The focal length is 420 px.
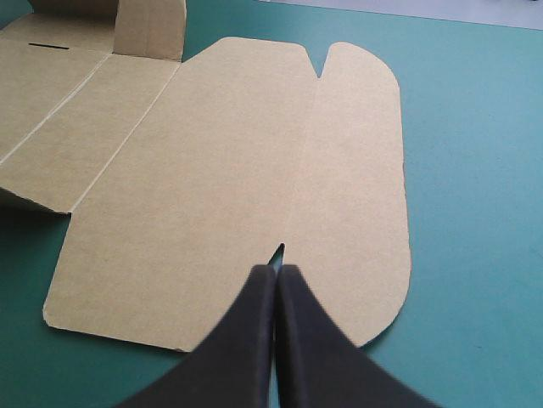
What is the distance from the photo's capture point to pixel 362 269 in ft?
1.051

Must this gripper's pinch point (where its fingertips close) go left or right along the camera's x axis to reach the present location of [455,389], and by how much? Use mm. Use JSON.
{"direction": "right", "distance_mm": 112}

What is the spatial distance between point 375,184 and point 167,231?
0.629 ft

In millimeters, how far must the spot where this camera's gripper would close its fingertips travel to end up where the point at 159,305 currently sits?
191

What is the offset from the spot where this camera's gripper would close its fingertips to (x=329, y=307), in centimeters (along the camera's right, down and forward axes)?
(4.0, 5.4, 17.3)

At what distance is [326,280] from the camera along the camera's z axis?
1.021ft

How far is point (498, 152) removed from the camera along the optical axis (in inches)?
17.08

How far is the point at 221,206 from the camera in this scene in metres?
0.358

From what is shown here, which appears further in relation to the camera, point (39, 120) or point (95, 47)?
point (95, 47)

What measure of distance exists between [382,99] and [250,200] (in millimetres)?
232

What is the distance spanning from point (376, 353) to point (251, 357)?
0.747 ft

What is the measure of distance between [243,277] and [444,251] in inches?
6.38

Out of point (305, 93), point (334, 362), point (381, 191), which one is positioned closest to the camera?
point (334, 362)

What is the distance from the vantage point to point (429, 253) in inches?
13.20

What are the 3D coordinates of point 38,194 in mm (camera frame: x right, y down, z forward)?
(-196, 8, 358)

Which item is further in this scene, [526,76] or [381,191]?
[526,76]

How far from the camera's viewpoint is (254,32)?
0.612 metres

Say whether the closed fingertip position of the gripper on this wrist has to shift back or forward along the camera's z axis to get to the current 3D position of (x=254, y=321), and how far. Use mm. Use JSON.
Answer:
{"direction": "back", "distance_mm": 36}

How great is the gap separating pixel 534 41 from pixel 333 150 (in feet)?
1.433

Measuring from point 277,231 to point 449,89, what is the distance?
32.1 centimetres

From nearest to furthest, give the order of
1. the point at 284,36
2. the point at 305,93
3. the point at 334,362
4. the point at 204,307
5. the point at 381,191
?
the point at 334,362 < the point at 204,307 < the point at 381,191 < the point at 305,93 < the point at 284,36

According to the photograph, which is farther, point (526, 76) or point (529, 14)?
point (529, 14)

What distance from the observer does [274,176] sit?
0.390 meters

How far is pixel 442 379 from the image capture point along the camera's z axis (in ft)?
0.869

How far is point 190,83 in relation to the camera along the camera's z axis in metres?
0.499

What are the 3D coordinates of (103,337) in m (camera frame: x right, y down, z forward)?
(-0.107, 0.099, 0.272)

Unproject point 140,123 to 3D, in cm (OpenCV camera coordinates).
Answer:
(-13.5, -6.3, 43.7)
